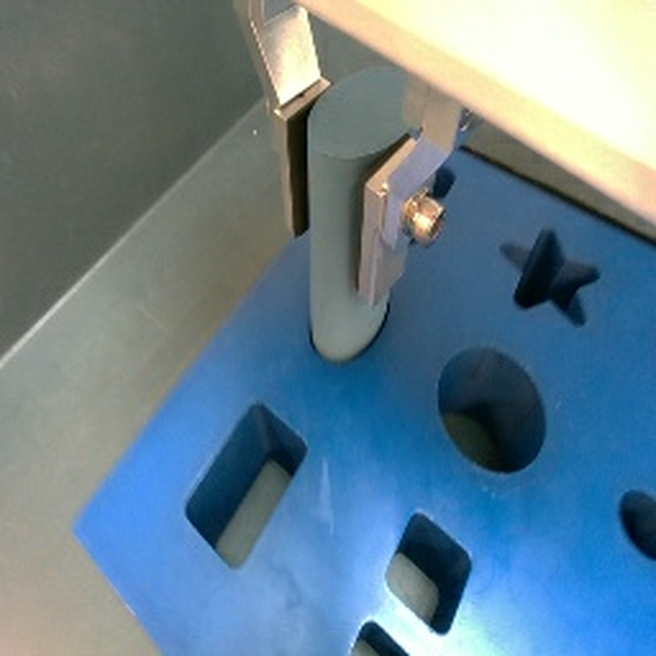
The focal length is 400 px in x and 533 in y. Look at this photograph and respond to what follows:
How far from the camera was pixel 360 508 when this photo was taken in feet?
0.478

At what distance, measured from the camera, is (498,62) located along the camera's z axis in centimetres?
6.3

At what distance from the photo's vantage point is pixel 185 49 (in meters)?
0.285

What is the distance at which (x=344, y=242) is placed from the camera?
0.134 m

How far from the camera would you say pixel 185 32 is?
281mm

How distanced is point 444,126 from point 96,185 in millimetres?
246

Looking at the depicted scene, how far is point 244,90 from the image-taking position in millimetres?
333

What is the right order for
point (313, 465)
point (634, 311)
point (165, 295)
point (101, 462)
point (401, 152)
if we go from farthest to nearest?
point (165, 295)
point (101, 462)
point (634, 311)
point (313, 465)
point (401, 152)

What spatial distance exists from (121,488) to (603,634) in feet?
0.557

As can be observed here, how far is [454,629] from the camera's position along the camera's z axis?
0.128m

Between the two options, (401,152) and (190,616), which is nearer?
(401,152)

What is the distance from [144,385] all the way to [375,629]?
0.524 ft

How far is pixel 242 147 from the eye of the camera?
0.321 meters

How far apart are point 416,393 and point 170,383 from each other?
0.140 metres

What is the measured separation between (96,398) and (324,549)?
0.513 feet

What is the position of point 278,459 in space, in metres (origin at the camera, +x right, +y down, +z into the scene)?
(-0.021, 0.049, 0.197)

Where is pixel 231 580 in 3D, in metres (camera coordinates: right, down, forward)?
(-0.030, 0.065, 0.136)

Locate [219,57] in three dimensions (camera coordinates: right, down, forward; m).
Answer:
(-0.079, -0.157, 0.307)

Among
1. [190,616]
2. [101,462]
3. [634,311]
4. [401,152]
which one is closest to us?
[401,152]

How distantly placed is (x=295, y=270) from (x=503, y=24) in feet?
0.463

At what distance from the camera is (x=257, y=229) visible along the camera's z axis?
0.280 m

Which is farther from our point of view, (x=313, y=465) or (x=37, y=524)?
(x=37, y=524)
